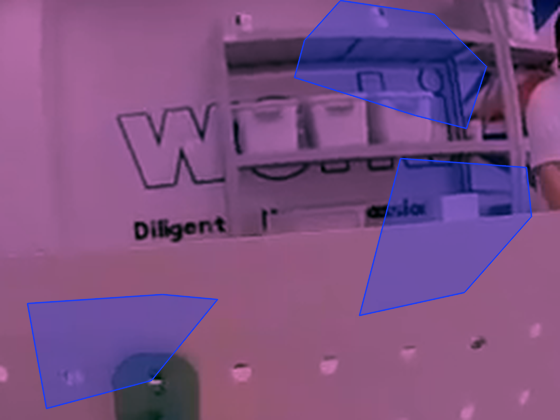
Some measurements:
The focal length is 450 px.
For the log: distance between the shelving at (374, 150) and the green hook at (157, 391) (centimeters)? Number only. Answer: 201.3
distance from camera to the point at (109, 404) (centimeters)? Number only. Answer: 11.9
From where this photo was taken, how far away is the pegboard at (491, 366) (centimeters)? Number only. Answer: 13.4
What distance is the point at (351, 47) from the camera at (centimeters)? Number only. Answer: 220.2
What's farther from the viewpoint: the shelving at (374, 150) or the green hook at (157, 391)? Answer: shelving
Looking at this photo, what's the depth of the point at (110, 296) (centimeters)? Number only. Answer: 11.7
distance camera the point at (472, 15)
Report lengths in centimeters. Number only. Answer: 246.4
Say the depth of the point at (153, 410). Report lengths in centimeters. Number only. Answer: 11.6
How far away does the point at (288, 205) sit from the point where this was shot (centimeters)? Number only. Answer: 253.7
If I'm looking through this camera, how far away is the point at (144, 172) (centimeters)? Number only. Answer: 246.5
